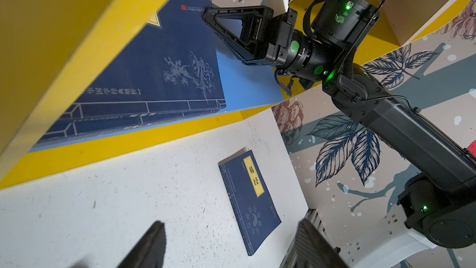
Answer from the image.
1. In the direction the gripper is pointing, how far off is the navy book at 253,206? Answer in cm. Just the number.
28.3
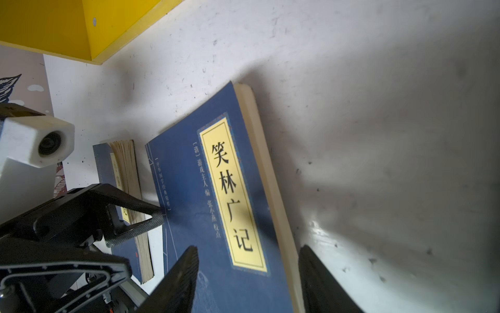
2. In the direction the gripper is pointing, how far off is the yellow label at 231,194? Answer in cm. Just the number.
3.1
